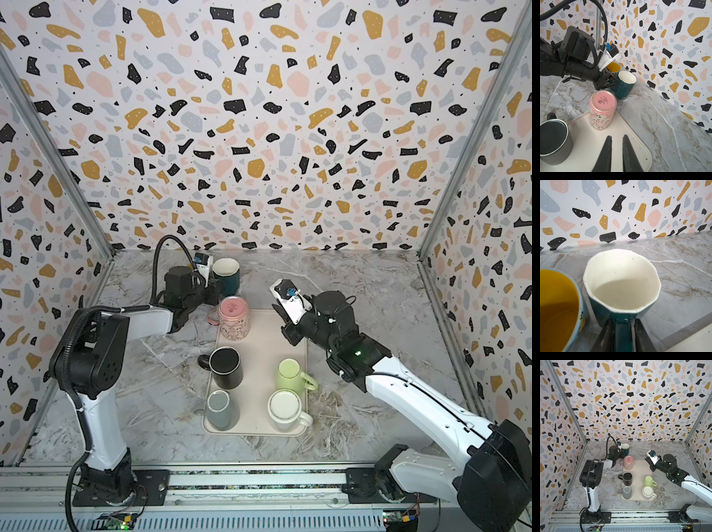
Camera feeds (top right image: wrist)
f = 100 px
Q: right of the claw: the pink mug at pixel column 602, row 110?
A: No
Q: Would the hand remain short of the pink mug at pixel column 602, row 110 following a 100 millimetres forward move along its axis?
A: Yes
